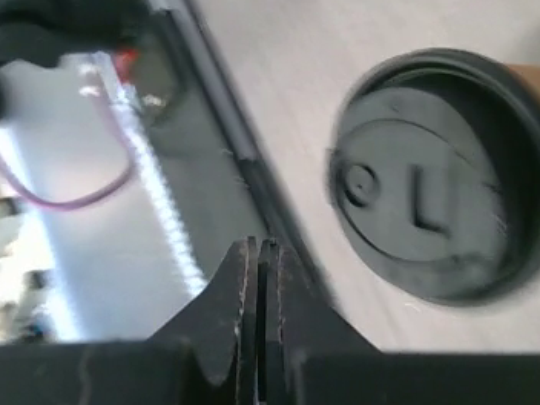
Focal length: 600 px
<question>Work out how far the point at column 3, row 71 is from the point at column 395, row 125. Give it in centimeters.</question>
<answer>Roughly 76.6 centimeters in a straight line.</answer>
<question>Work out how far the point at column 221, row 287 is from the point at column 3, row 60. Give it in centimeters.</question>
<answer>Roughly 39.7 centimeters in a straight line.</answer>
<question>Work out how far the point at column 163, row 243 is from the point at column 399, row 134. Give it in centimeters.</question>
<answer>Roughly 40.2 centimeters in a straight line.</answer>
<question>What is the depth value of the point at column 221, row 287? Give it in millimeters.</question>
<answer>Looks like 109 millimeters.</answer>
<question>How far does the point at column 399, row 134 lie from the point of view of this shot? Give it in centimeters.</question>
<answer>19.4 centimeters, roughly.</answer>
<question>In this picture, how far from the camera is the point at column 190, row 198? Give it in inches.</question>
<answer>It's 20.0 inches away.</answer>
